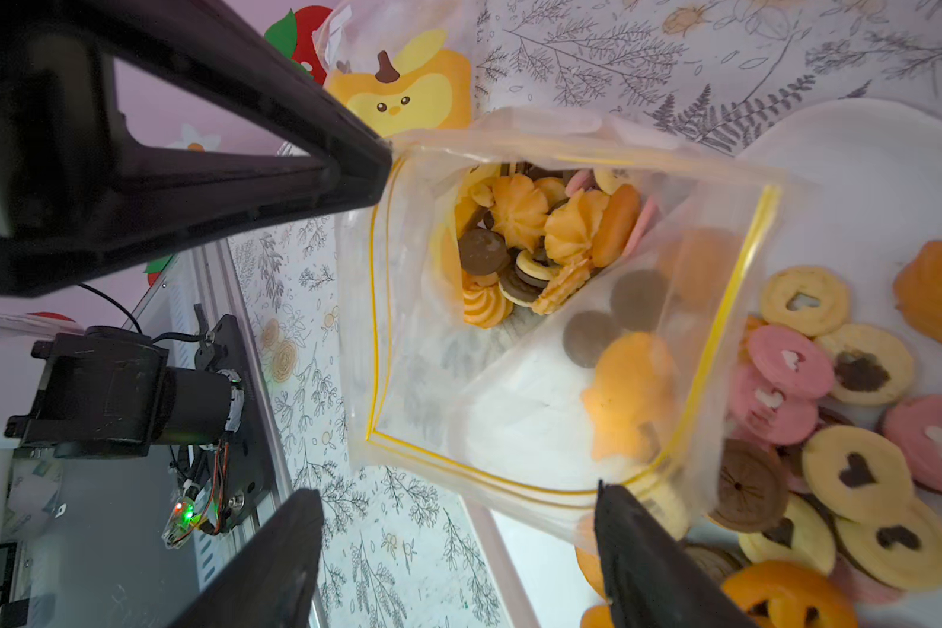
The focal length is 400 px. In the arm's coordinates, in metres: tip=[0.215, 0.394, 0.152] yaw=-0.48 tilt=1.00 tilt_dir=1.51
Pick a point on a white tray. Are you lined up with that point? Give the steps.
White tray: pixel (911, 181)
Going straight down, the gripper lands at: (599, 496)
Offset right in the image ≈ 0.145 m
Offset up in the image ≈ 0.115 m
Image right, in the arm's axes = (cos(yaw), sin(yaw)) = (cos(-0.48), sin(-0.48)) = (0.887, -0.462)
Image up, in the arm's axes = (-sin(yaw), cos(yaw)) = (0.462, 0.887)
Move = offset right × image right + offset up × image up = 0.145 × (0.887, -0.462) + 0.115 × (0.462, 0.887) = (0.182, 0.035) m
Target = tip + move = (0.215, 0.394) + (0.182, 0.035) = (0.397, 0.429) m
Distance to move = √(0.182² + 0.035²) = 0.185 m
Lined up (within 0.02 m)? 0.185 ≥ 0.02, so no
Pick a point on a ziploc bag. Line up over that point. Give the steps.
Ziploc bag: pixel (472, 406)
Going straight down, the gripper lands at: (599, 496)
Offset right in the image ≈ -0.071 m
Offset up in the image ≈ 0.045 m
Image right, in the arm's axes = (cos(yaw), sin(yaw)) = (cos(-0.48), sin(-0.48)) = (0.887, -0.462)
Image up, in the arm's axes = (-sin(yaw), cos(yaw)) = (0.462, 0.887)
Move = offset right × image right + offset up × image up = -0.071 × (0.887, -0.462) + 0.045 × (0.462, 0.887) = (-0.042, 0.073) m
Target = tip + move = (0.215, 0.394) + (-0.042, 0.073) = (0.173, 0.467) m
Distance to move = √((-0.042)² + 0.073²) = 0.084 m
Lined up to begin with (within 0.02 m)? 0.084 ≥ 0.02, so no
